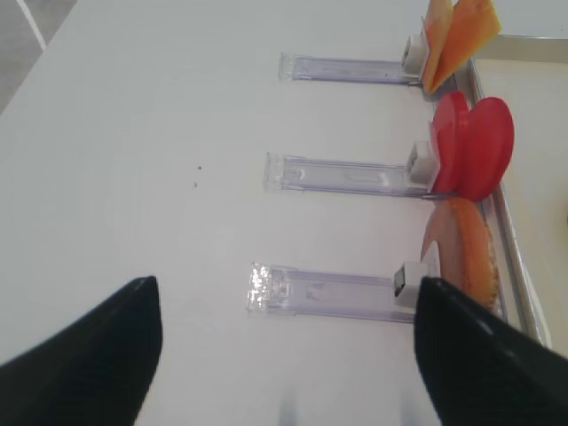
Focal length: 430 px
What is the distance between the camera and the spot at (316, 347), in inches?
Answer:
12.1 inches.
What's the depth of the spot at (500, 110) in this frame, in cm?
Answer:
32.1 centimetres.
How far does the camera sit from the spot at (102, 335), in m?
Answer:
0.087 metres.
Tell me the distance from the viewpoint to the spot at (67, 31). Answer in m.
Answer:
0.534 metres.
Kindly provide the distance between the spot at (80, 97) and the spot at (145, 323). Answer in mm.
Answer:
420 millimetres.
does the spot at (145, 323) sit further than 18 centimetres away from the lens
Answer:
No.
